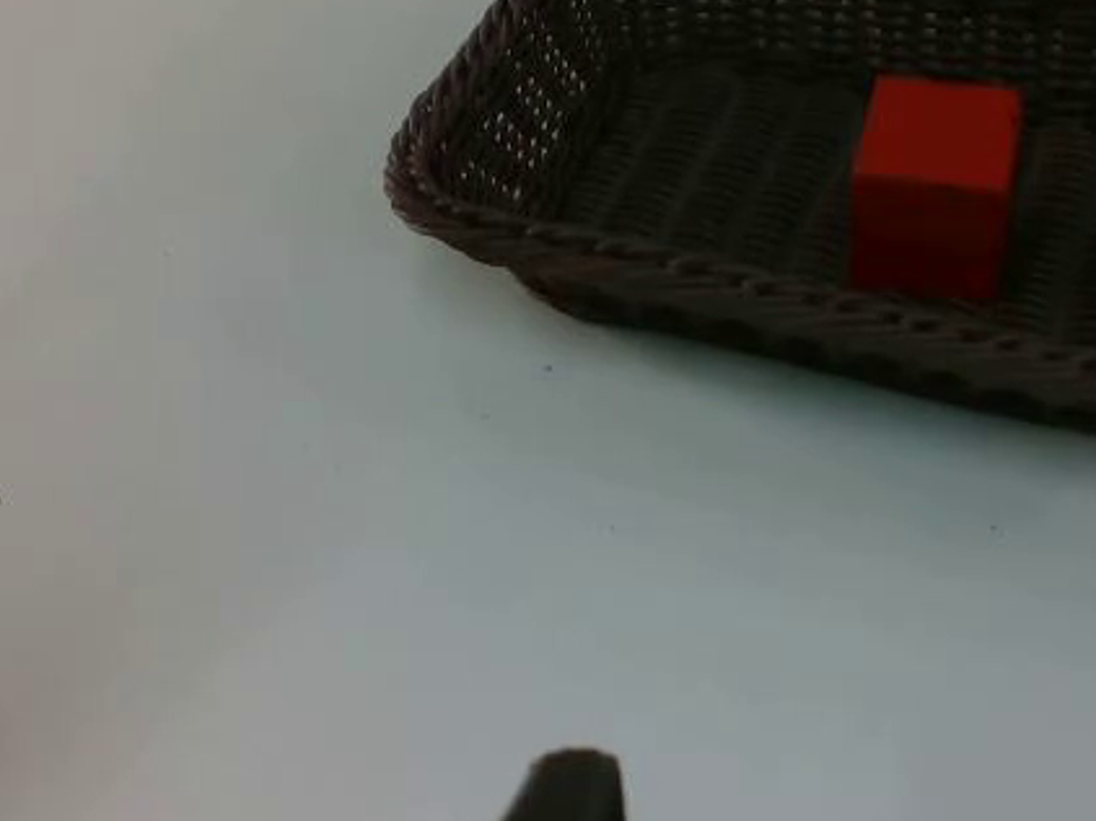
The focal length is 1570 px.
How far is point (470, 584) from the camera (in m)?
0.477
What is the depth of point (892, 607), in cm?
46.0
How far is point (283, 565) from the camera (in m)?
0.488
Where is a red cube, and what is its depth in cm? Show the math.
Location: (936, 161)
Opposite edges: (853, 178), (1010, 198)
Size in pixels = sqrt((1010 - 853)**2 + (198 - 178)**2) = 158 px
Physical size ~ 4.8 cm
Distance from the camera = focal length * physical size / size in pixels = 1570 * 4.8 / 158 = 47.7 cm
